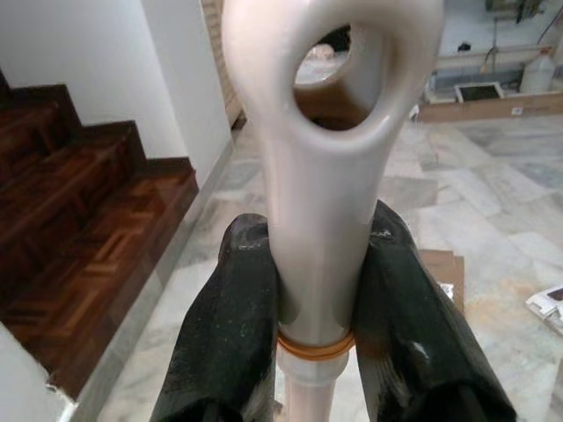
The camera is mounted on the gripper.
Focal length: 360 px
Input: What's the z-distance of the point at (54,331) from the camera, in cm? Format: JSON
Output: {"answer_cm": 87.4}
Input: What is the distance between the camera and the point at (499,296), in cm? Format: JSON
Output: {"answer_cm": 100.2}
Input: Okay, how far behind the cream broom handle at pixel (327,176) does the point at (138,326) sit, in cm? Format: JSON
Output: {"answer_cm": 99.9}
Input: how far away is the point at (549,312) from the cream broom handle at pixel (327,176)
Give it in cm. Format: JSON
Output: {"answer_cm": 111.7}
